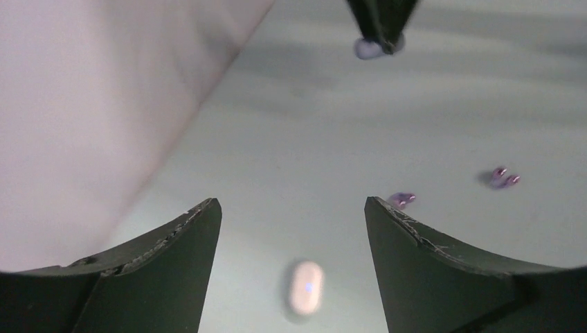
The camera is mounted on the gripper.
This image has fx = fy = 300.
Prompt: From where this photo was taken, how far away is the wall located at (104, 104)?
Response: 49.0 centimeters from the camera.

Prompt: How far would I have to move to get from the wall located at (104, 104) to the blue light located at (307, 288) in a straight line?
Response: Straight line: 43.5 centimeters.

Prompt: Calculate the distance from pixel (129, 178) to pixel (281, 90).
Response: ~33.7 centimeters

Prompt: Tell me how far into the scene pixel (129, 178) sits, measured from the camera.
Response: Depth: 56.1 centimeters.

Prompt: Looking at this photo, what's the depth of the blue light located at (307, 288)?
Response: It's about 38.4 centimeters away.

Prompt: In terms of depth, which comes first from the camera: pixel (281, 90) or pixel (48, 79)?
Response: That would be pixel (48, 79).

Prompt: Distance of pixel (136, 62) from the lens?
Response: It's 51.2 centimeters away.

